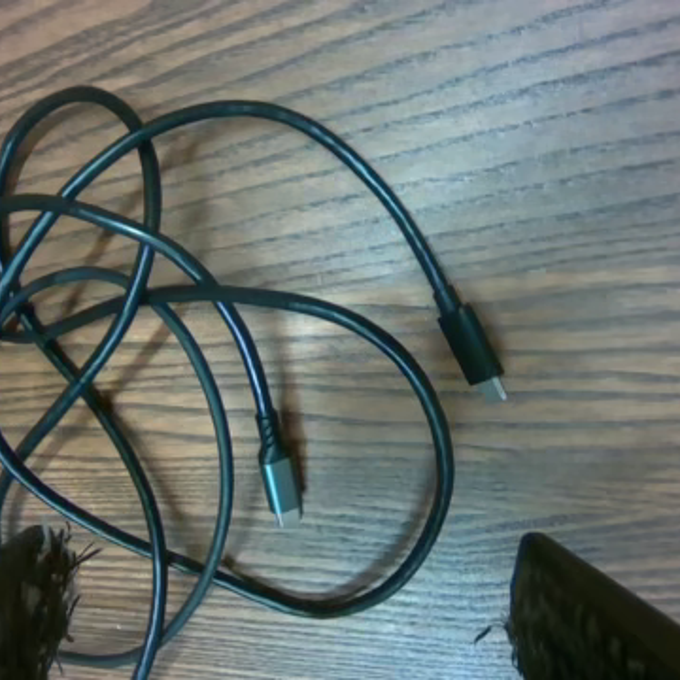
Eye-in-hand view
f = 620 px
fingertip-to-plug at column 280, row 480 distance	4.1 inches
